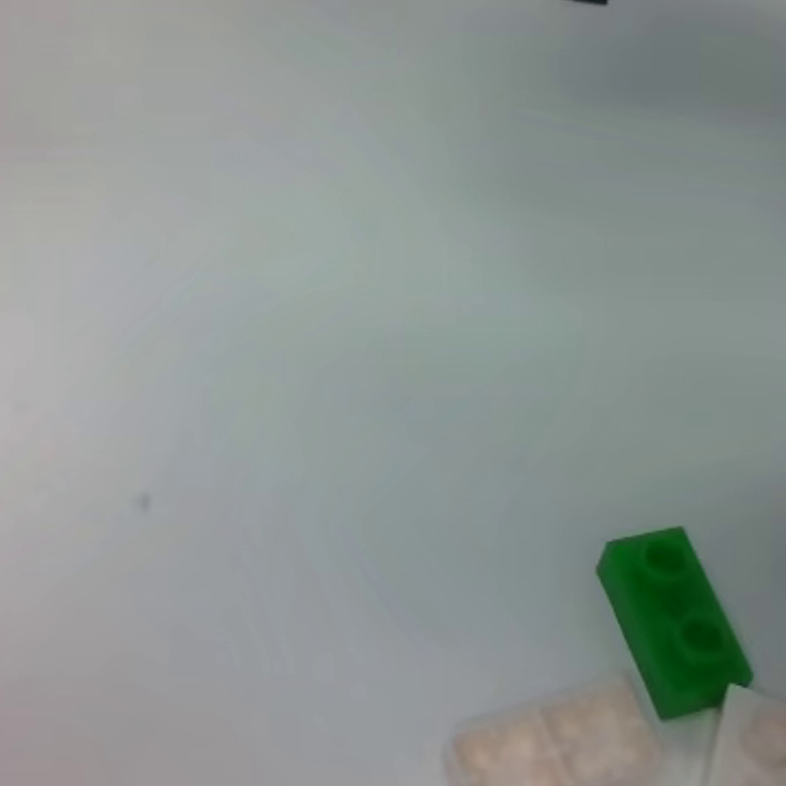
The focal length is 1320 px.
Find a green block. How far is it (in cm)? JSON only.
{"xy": [682, 642], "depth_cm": 22.6}
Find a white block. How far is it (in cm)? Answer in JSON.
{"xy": [551, 765], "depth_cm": 21.5}
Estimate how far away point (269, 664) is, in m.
0.223
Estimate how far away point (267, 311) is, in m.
0.273
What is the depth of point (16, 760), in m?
0.208
